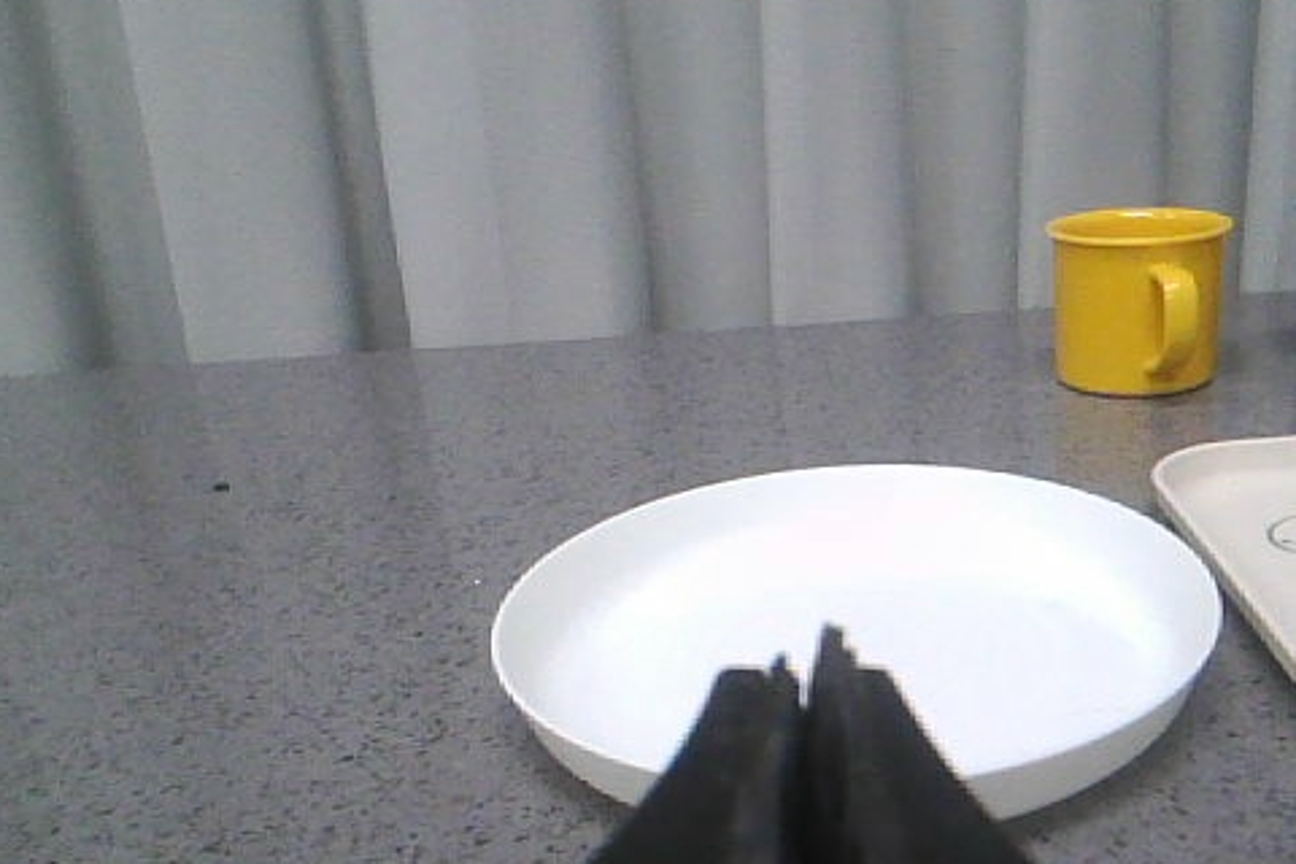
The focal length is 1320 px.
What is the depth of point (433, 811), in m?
0.30
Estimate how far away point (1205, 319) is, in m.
0.54
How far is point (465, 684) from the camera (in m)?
0.36
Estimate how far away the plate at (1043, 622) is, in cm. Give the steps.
Real span ≈ 17.8 cm
Edges: (495, 622), (1210, 649)
Span in pixels = √((1210 − 495)² + (649 − 622)²) = 716 px
Distance = focal length × real span ÷ span in pixels = 1320 × 17.8 ÷ 716 = 32.8 cm
